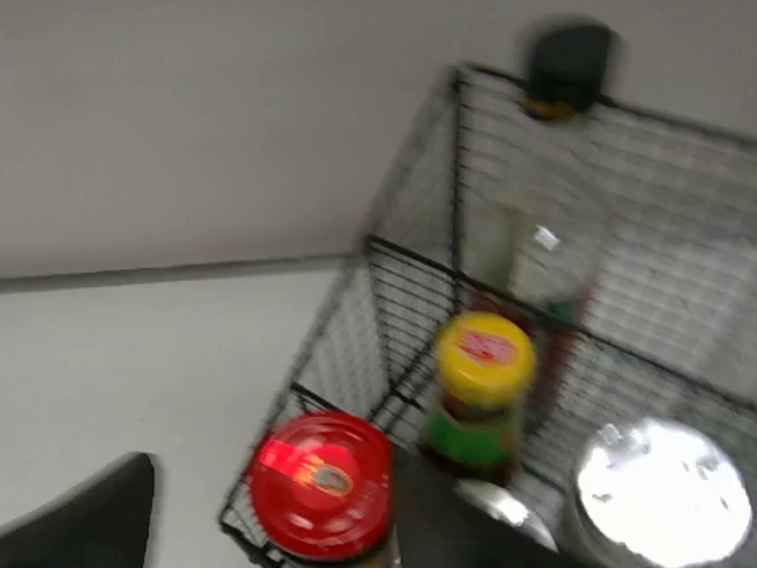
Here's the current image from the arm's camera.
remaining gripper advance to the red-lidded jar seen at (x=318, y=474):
0.060 m.
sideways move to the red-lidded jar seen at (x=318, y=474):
0.015 m to the right.
